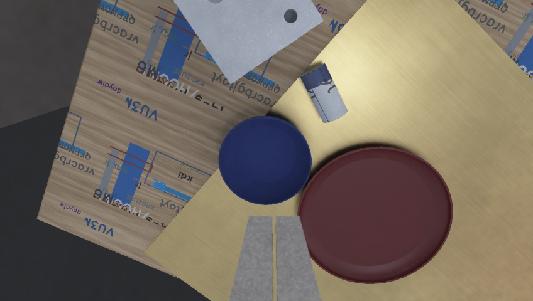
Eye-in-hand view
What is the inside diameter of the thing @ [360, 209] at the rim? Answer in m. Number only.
0.156
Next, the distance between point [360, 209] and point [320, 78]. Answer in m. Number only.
0.151
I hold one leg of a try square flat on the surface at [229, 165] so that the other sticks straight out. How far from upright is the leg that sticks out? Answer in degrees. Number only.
51
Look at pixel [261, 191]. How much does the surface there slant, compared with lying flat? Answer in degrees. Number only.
51
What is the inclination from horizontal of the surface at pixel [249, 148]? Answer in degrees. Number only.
0
